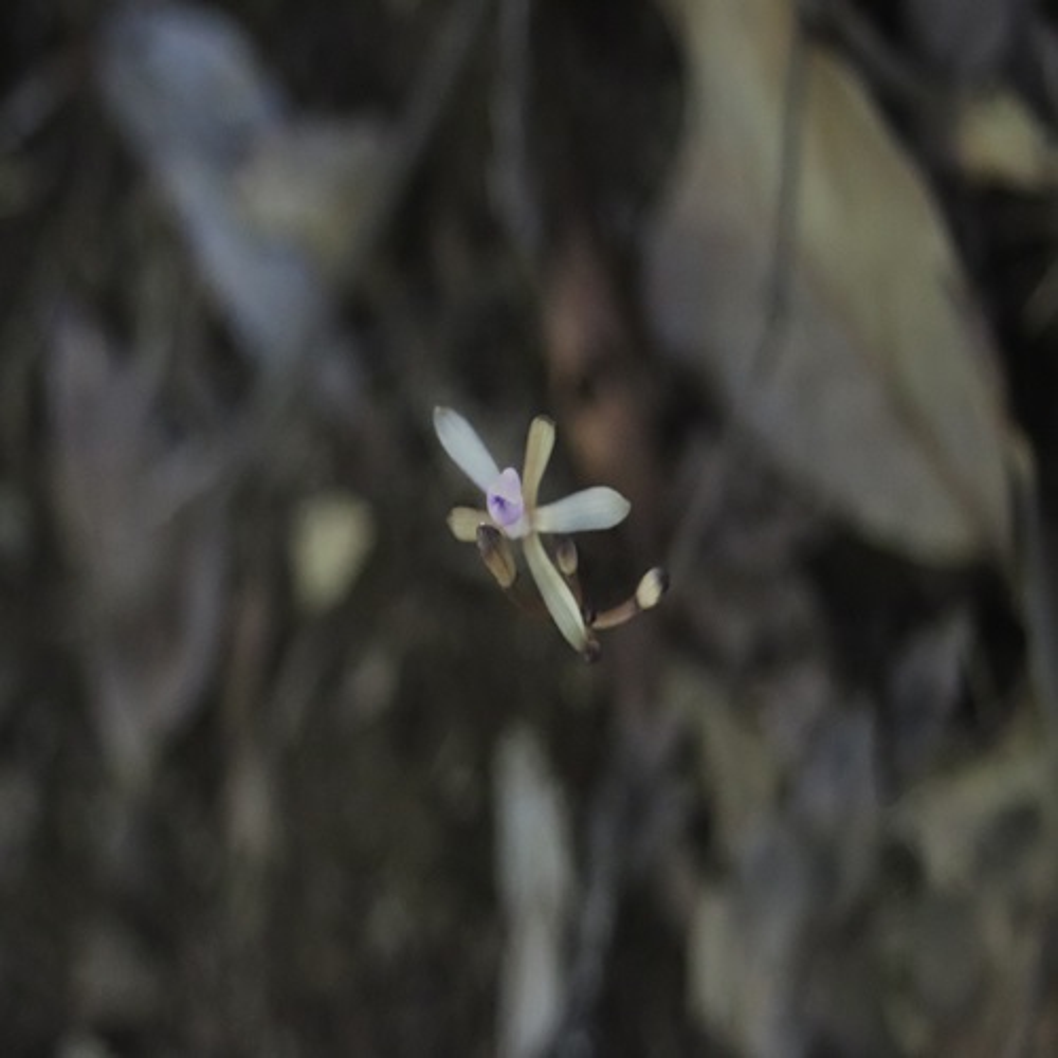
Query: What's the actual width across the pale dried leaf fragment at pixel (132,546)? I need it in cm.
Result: It measures about 2.4 cm.
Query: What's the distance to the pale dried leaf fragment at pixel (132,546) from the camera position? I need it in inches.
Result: Approximately 16.8 in.
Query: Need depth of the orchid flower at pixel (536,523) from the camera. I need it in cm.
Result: The depth is 25.3 cm.
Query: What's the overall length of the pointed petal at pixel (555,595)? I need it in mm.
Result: I'd guess 11 mm.
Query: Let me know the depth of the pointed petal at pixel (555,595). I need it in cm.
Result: 25.1 cm, roughly.
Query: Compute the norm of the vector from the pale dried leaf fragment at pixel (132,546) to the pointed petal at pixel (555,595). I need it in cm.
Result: Best guess: 18.7 cm.
